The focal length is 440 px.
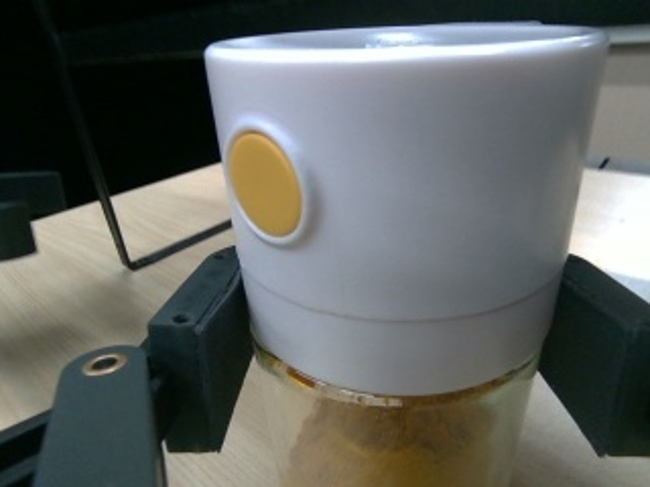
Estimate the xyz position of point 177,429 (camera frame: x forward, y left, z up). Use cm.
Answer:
(8.0, 2.6, -3.3)

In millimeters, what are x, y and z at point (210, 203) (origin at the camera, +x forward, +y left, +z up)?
(498, 127, 44)

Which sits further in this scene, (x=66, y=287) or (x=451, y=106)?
(x=66, y=287)

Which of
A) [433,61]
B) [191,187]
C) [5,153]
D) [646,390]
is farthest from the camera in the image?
[5,153]

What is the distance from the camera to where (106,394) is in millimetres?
66

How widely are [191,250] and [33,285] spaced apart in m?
0.121

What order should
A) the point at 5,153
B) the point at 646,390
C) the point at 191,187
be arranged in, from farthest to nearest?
the point at 5,153 → the point at 191,187 → the point at 646,390

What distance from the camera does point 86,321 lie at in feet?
1.002

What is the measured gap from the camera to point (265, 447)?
19.4 cm

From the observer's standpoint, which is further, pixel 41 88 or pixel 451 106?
pixel 41 88

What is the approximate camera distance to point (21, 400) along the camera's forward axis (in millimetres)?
246

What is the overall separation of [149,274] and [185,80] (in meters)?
1.017

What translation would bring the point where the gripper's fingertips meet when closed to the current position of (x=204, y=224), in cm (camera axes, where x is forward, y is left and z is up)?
(33.1, 13.3, 2.6)

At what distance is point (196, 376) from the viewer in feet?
0.250

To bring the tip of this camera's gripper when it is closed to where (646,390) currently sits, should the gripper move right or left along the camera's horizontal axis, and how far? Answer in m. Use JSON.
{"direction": "right", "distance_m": 0.039}

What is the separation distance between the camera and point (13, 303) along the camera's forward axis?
0.334 metres

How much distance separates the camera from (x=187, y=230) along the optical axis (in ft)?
1.413

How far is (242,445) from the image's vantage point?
196 millimetres

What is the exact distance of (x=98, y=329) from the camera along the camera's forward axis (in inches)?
11.61

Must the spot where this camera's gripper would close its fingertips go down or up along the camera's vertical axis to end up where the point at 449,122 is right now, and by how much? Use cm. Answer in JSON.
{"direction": "up", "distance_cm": 2.1}

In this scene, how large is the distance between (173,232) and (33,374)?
0.189 metres

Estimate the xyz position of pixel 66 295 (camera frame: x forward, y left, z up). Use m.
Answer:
(0.338, 0.193, -0.039)

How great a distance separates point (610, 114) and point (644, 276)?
1.055 meters

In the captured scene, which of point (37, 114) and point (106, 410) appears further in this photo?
point (37, 114)

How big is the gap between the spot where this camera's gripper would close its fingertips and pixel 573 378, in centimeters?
4.8

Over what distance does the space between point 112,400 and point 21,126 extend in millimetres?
1102

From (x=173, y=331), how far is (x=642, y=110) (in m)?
1.343
